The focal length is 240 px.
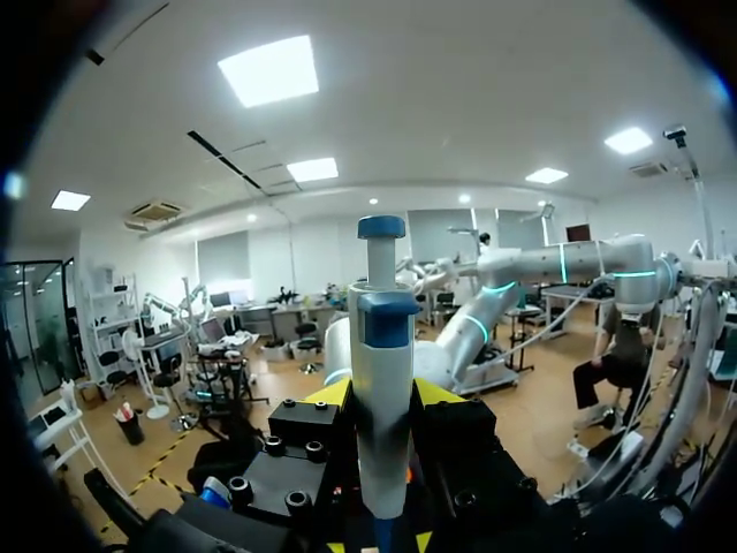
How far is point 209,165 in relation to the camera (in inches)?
75.82

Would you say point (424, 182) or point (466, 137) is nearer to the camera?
point (466, 137)

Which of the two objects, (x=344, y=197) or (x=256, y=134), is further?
(x=344, y=197)

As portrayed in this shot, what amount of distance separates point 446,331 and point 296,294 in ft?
14.593

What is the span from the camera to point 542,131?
5.956 feet

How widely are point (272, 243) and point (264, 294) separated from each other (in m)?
1.148

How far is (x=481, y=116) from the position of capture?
1757mm

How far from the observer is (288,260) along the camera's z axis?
507.7 centimetres

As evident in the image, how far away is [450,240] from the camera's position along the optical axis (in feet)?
17.613

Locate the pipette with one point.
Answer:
(380, 334)

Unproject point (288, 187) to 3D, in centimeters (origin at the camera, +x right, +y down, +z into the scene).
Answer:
(-137.1, -151.1, 325.2)

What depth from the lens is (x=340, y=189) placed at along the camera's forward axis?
11.544 feet

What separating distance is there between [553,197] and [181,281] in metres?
8.569

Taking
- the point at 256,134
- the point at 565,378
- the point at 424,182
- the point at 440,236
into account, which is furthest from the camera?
the point at 440,236

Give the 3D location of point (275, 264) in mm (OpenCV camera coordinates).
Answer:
(-2313, -531, 5060)

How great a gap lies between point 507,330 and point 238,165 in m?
4.658

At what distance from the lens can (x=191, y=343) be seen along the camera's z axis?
6.750 ft

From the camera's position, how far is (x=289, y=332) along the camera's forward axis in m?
3.868
